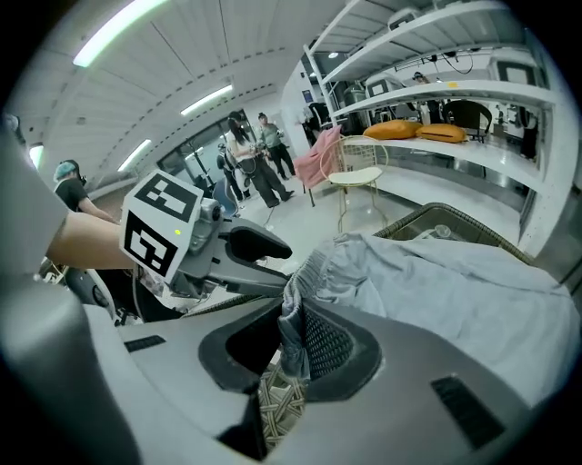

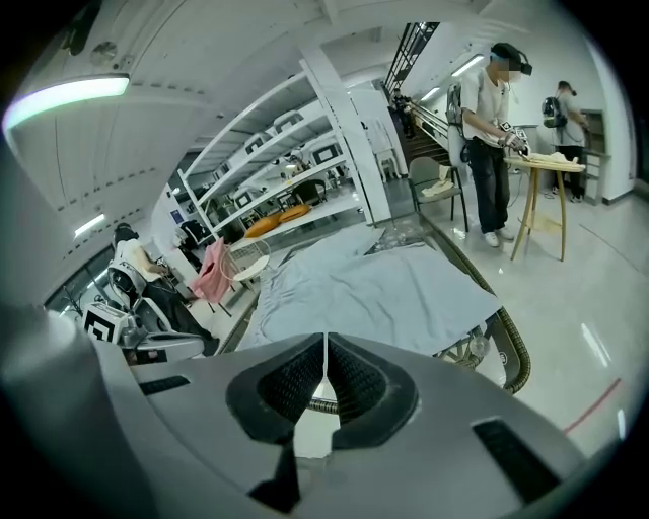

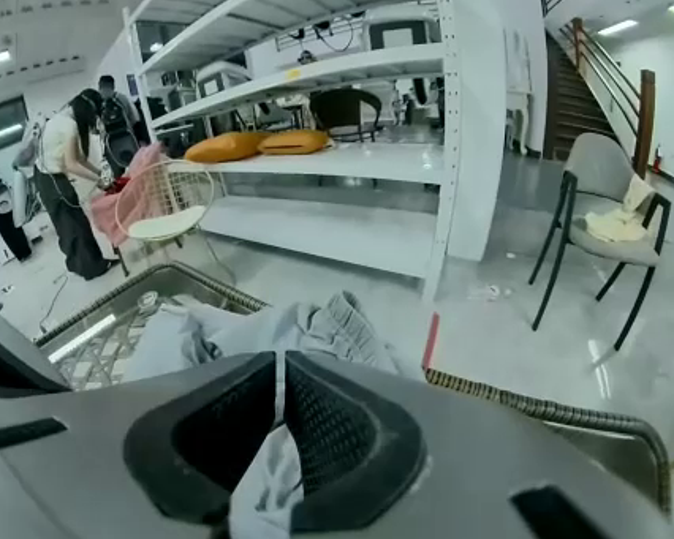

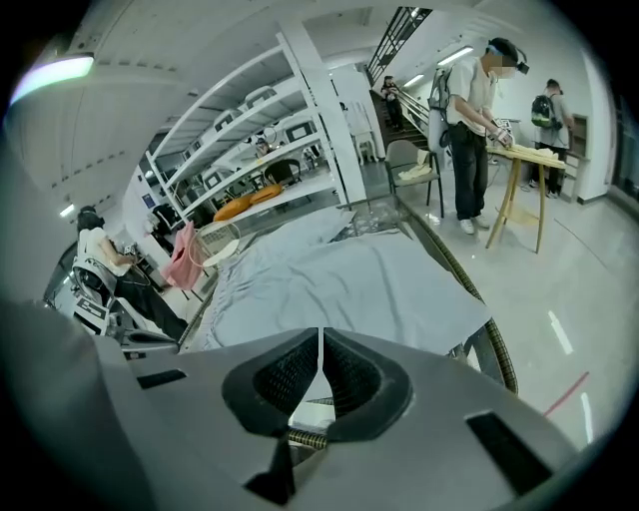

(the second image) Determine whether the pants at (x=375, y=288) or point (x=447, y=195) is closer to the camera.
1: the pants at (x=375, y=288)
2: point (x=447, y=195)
1
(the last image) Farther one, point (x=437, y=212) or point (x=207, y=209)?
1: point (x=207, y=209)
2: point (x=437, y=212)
1
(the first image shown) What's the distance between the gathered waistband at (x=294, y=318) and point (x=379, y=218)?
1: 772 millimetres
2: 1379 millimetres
2
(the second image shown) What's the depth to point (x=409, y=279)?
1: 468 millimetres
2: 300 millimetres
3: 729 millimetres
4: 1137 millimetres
2
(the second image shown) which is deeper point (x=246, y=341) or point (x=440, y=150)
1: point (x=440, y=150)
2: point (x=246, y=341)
1
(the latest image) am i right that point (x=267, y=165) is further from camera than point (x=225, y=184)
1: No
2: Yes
2
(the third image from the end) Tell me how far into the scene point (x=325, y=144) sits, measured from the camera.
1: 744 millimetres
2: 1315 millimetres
2
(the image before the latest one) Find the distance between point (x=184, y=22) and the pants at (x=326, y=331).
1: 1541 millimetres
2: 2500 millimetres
2
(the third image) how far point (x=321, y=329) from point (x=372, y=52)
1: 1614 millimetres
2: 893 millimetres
2
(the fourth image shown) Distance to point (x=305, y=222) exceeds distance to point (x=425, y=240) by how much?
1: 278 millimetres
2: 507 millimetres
1
